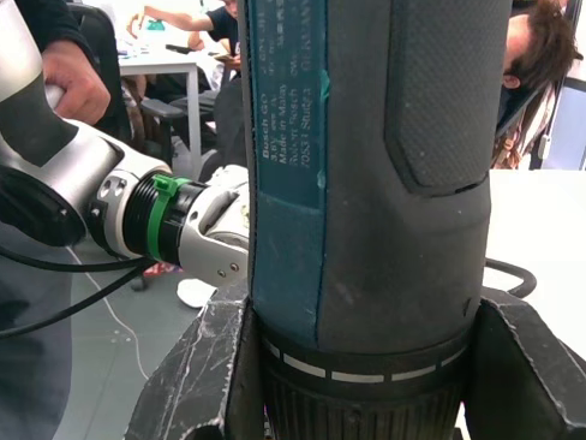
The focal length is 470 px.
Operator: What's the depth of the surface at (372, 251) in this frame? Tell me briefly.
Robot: The depth is 62 mm.
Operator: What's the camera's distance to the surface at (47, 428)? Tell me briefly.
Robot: I'd say 733 mm.
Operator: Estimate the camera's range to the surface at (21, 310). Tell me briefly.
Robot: 617 mm from the camera.
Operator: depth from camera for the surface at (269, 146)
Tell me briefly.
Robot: About 65 mm from the camera.
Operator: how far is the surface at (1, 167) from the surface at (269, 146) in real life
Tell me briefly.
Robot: Straight line: 257 mm.
